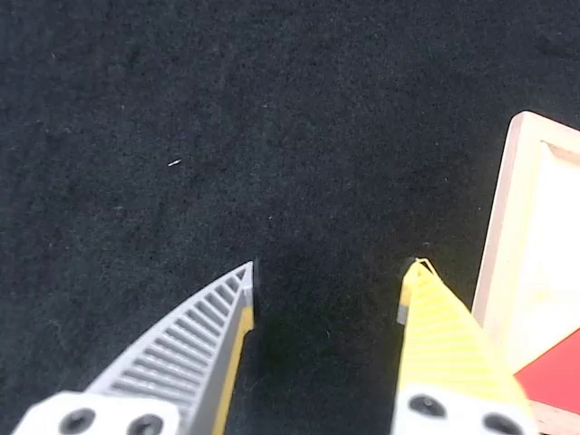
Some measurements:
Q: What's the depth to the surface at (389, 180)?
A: About 16.1 centimetres
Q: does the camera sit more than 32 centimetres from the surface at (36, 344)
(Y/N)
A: N
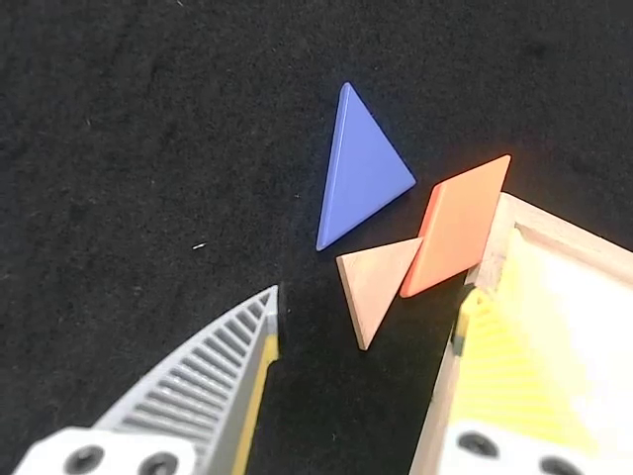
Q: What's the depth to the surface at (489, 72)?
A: About 19.8 centimetres
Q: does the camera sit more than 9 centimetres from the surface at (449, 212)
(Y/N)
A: Y
